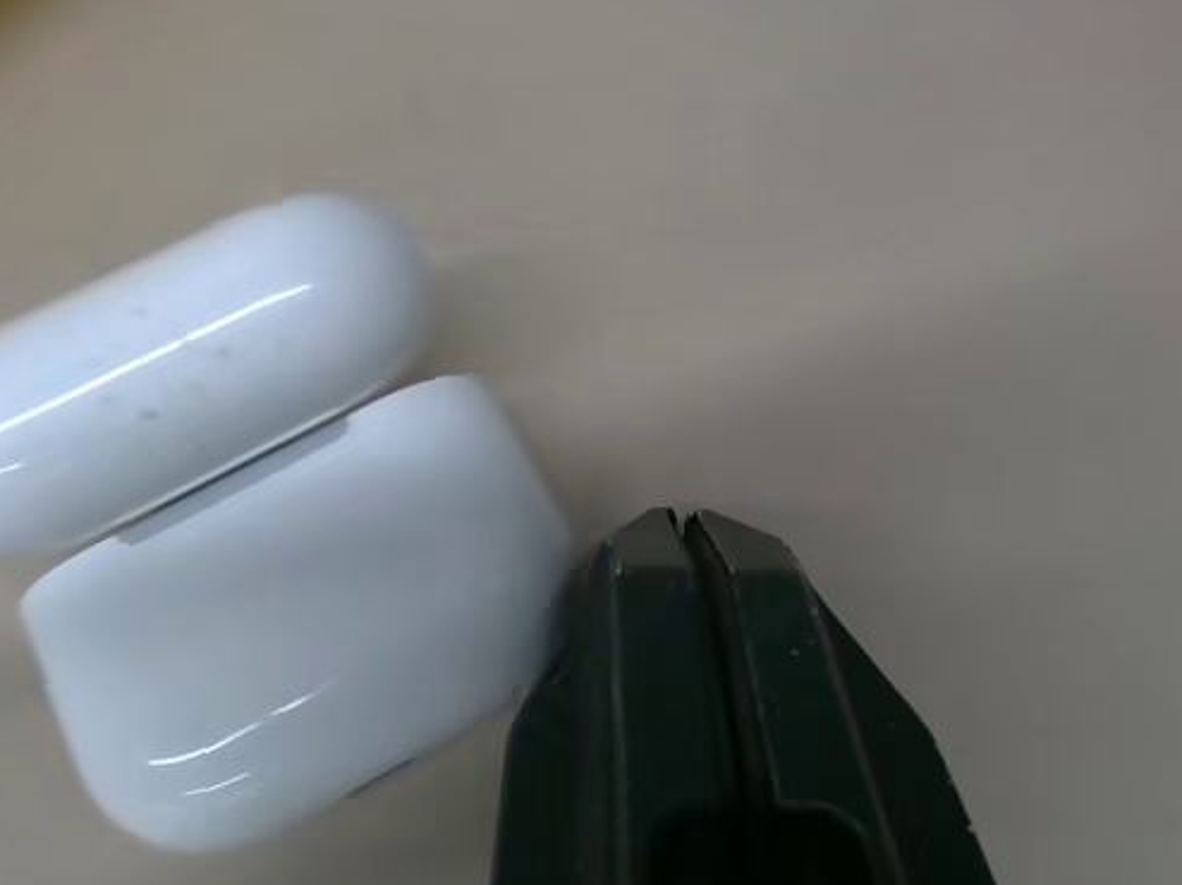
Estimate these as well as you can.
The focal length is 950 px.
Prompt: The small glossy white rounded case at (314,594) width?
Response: Somewhere near 4.9 cm.

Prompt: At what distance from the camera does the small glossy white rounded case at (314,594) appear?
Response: 8.6 cm from the camera.

